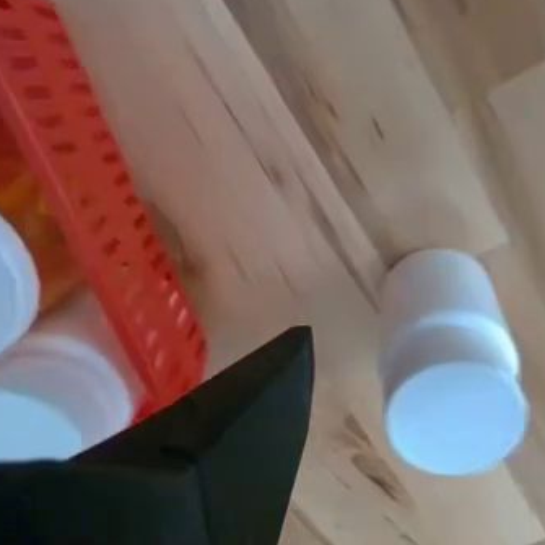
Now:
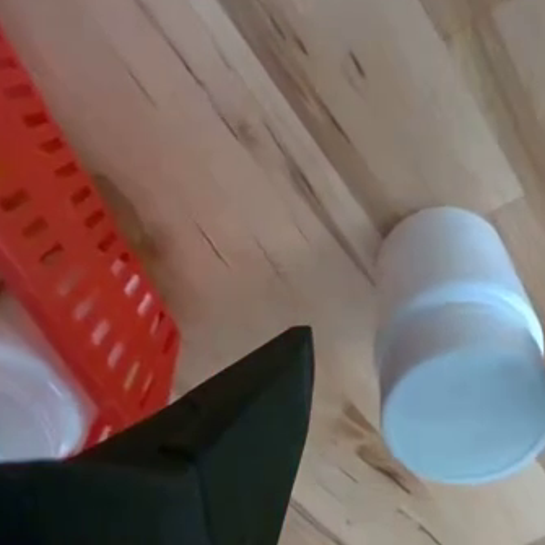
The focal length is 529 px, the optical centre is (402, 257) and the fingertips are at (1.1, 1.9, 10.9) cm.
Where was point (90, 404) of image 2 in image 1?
[140, 393]
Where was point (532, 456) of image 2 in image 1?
[502, 457]
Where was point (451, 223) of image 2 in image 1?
[447, 262]
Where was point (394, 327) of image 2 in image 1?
[395, 345]
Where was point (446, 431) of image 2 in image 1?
[436, 429]
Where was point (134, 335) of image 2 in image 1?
[174, 341]
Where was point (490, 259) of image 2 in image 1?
[478, 293]
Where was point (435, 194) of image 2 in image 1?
[434, 237]
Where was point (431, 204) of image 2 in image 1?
[432, 245]
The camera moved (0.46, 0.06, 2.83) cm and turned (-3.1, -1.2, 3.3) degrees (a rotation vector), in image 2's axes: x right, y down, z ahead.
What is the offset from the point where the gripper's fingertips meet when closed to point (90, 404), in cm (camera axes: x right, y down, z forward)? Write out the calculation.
Match in image 1: (140, 393)
Lens distortion: small
With the camera's turn undone = (140, 393) rotated by (3.1, 1.2, -3.3) degrees = (164, 376)
Parallax in x = 164 − 90 = 74 px
Pixels from centre = 164 − 402 = -238 px
Depth = (focal length × move right − pixels from centre × move ahead) / parallax = (529 × 0.46 − (-238) × 2.83) / 74 = (243.34 − (-673.54)) / 74 = 916.88 / 74 = 12.4 cm
Right of the camera = (x − centre x) × depth / focal length = (90 − 402) × 12.4 / 529 = -7.3 cm
Down from the camera = (y − centre y) × depth / focal length = (404 − 257) × 12.4 / 529 = 3.4 cm
From the fingertips = (right, down, depth) − fingertips = (-7.3, 3.4, 12.4) − (1.1, 1.9, 10.9) = (-8.4, 1.5, 1.5) cm
Between the fingers? no
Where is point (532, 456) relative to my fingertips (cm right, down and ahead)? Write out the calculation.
Match in image 1: (502, 457)
Lens distortion: small
With the camera's turn undone = (502, 457) rotated by (3.1, 1.2, -3.3) degrees = (522, 419)
Parallax in y = 419 − 456 = -37 px
Pixels from centre = 419 − 257 = 162 px
Depth = (focal length × move down − pixels from centre × move ahead) / parallax = (529 × 0.06 − 162 × 2.83) / (-37) = (31.74 − 458.46) / (-37) = -426.72 / (-37) = 11.5 cm
Right of the camera = (x − centre x) × depth / focal length = (532 − 402) × 11.5 / 529 = 2.8 cm
Down from the camera = (y − centre y) × depth / focal length = (456 − 257) × 11.5 / 529 = 4.3 cm
From the fingertips = (right, down, depth) − fingertips = (2.8, 4.3, 11.5) − (1.1, 1.9, 10.9) = (1.7, 2.4, 0.6) cm
Between the fingers? no
